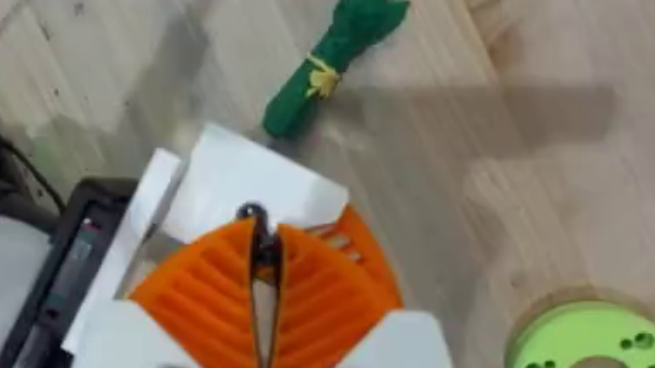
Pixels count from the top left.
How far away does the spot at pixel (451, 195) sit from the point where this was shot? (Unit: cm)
Close to 37.2 centimeters.

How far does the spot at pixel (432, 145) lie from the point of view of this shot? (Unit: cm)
Maybe 37.0 centimeters.

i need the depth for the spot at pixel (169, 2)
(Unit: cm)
37.6 centimeters from the camera.

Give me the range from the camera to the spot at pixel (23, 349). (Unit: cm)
Close to 18.9 centimeters.

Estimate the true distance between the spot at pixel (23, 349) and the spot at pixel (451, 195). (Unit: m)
Around 0.252 meters, point to point.

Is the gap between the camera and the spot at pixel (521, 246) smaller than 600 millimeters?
yes

